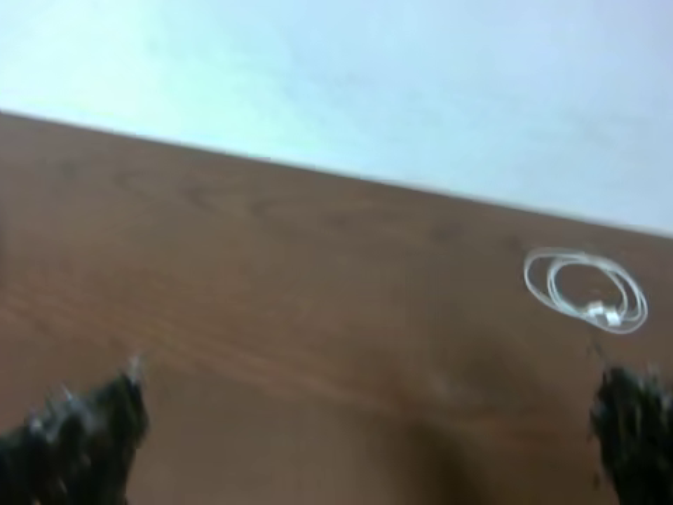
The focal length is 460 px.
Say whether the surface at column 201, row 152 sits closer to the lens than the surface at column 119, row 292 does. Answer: no
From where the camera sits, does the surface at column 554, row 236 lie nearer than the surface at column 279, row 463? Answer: no
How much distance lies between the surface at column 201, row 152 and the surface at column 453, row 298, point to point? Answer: Somewhere around 432 millimetres.
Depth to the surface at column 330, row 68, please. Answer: About 565 millimetres.
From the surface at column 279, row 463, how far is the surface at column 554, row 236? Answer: approx 440 millimetres
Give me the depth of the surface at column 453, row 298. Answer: Looks like 498 millimetres.
